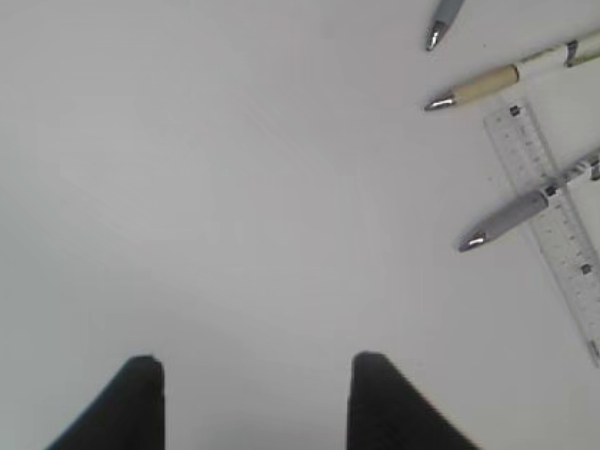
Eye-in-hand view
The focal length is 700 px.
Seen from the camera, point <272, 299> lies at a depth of 15.2 in.
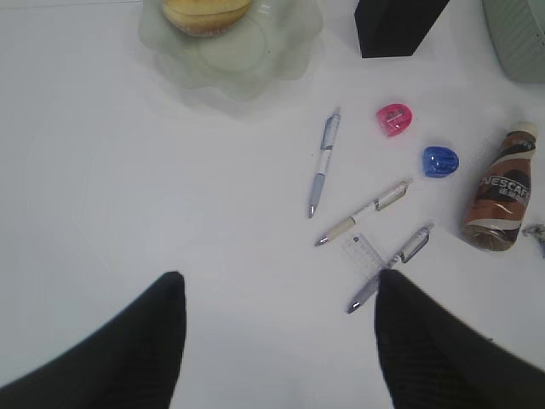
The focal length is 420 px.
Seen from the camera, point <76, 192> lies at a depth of 18.9 in.
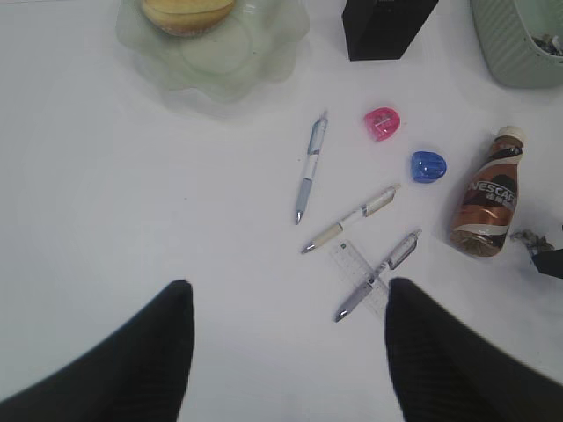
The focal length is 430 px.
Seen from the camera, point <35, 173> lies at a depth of 18.7 in.
